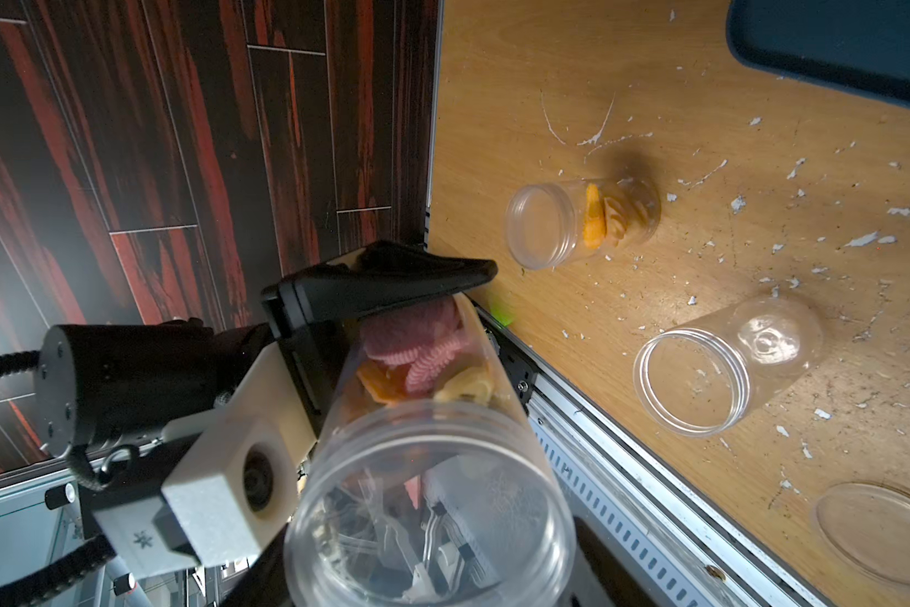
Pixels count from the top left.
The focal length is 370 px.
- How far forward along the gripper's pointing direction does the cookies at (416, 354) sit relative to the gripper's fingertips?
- 5.9 cm
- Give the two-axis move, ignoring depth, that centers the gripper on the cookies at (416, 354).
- Left by 0.5 cm, then up by 1.7 cm
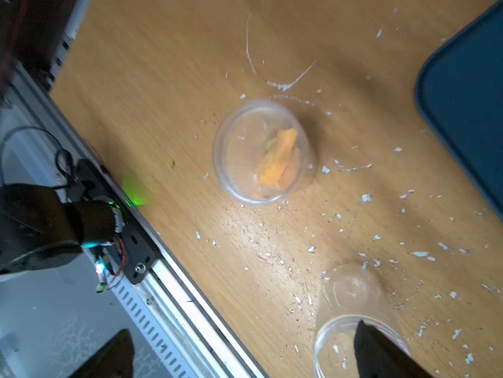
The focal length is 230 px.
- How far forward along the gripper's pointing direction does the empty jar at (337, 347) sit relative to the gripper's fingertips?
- 4.1 cm
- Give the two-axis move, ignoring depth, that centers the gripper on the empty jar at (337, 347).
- Right by 6.4 cm, then down by 6.4 cm
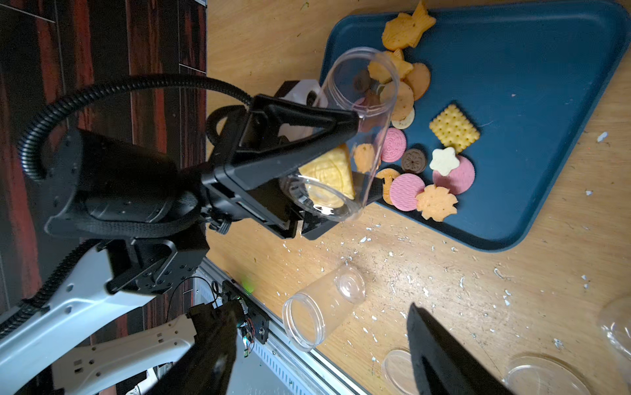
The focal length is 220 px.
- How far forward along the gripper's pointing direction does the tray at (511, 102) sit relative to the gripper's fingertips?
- 17.4 cm
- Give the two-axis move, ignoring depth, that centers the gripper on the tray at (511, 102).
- Right by 19.0 cm, then up by 6.7 cm
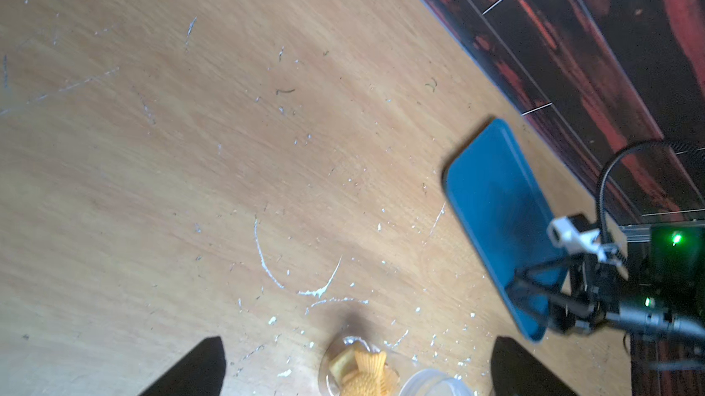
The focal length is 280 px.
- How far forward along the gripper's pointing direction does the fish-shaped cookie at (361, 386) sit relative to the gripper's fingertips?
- 8.1 cm
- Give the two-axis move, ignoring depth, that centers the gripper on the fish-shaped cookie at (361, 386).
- Right by 0.6 cm, then down by 15.7 cm
